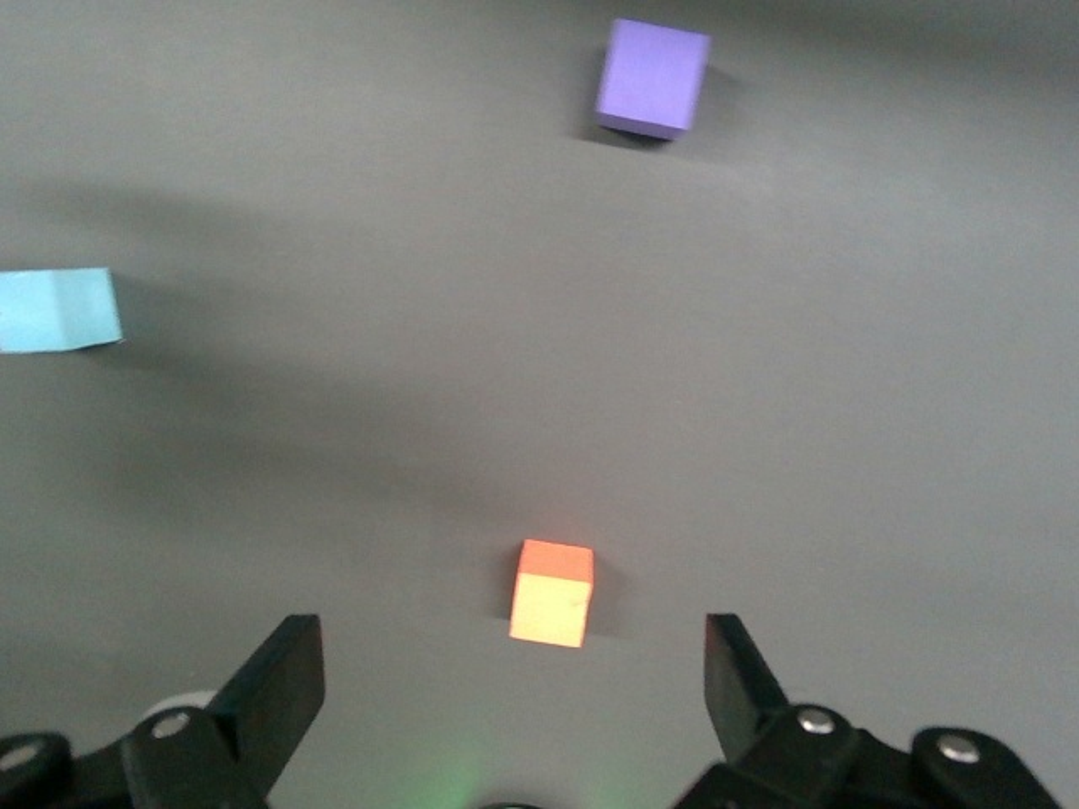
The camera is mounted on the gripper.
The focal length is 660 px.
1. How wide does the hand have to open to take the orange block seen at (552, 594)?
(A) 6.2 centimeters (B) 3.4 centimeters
(A) 6.2 centimeters
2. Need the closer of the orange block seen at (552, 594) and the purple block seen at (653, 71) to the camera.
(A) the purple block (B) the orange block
(A) the purple block
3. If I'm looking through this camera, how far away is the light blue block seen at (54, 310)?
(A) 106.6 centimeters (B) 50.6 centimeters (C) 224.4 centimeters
(B) 50.6 centimeters
